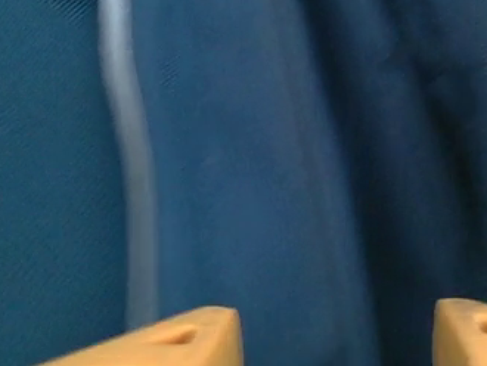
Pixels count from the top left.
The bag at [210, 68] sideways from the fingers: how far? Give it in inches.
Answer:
It comes to 1.3 inches left.
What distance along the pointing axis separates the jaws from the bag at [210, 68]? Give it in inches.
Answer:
Close to 3.0 inches.
